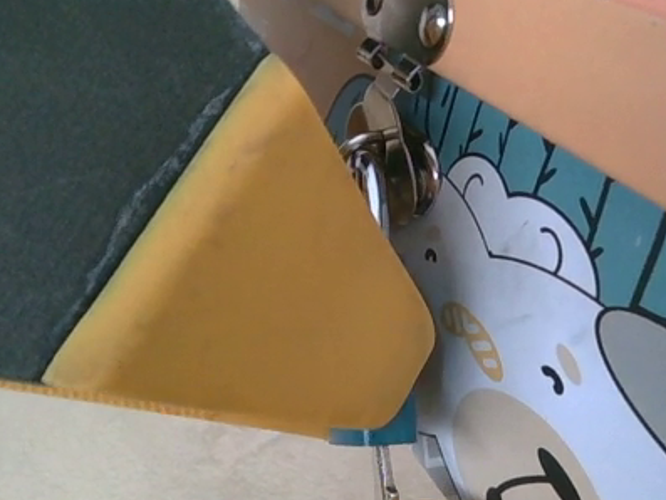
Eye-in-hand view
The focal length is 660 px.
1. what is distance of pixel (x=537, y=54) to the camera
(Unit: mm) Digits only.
67
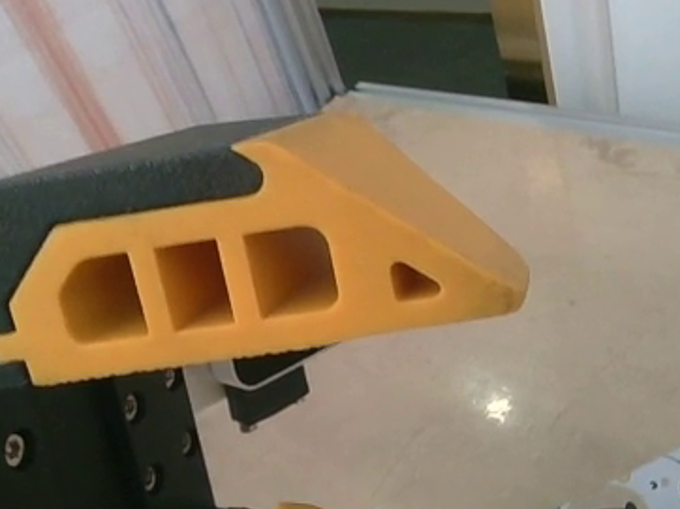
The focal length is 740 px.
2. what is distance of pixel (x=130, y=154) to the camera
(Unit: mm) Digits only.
86
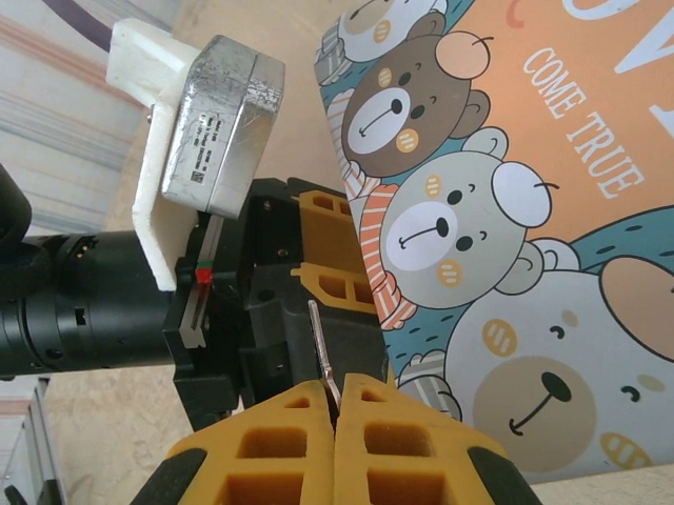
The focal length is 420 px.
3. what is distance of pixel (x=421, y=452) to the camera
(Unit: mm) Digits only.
71
